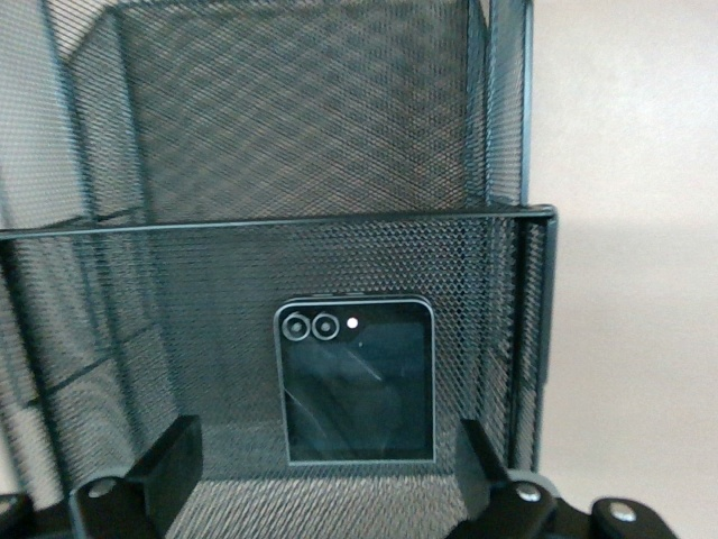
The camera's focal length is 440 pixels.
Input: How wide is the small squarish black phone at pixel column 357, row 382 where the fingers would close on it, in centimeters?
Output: About 7.2 centimeters.
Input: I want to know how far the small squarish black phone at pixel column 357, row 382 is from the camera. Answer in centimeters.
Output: About 20.8 centimeters.
